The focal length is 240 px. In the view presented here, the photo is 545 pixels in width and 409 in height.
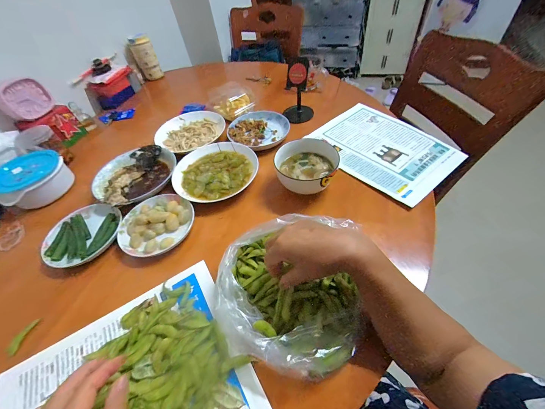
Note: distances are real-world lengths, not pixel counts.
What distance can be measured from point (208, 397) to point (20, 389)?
28.4 centimetres

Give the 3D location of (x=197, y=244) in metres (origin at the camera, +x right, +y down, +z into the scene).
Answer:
(-0.152, 0.082, 0.482)

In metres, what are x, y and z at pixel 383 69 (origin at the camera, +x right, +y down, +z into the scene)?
(1.111, -1.354, 2.378)

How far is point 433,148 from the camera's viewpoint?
1.950ft

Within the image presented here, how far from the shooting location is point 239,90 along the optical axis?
0.957m

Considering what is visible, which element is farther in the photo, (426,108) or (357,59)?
(357,59)

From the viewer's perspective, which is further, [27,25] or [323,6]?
[323,6]

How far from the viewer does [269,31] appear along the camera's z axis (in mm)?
1293

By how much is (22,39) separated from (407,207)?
1280 millimetres

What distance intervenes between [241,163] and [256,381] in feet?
1.451

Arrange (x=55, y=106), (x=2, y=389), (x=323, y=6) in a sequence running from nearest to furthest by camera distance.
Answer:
(x=2, y=389)
(x=55, y=106)
(x=323, y=6)

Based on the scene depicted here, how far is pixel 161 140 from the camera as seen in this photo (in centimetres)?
70.3

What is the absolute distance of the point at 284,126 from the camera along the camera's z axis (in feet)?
2.256

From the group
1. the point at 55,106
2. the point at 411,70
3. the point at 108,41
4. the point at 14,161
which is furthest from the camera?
the point at 108,41

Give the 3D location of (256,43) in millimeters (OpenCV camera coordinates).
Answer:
(-90, -921, 1355)

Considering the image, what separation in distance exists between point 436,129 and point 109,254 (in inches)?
38.83

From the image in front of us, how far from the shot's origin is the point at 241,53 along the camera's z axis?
55.56 inches

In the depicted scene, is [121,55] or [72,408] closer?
[72,408]

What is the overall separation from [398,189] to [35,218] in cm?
86.6

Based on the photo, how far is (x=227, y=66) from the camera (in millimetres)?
1078

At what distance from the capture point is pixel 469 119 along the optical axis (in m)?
0.656

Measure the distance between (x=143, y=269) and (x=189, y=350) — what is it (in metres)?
0.195

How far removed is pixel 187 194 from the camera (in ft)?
1.772
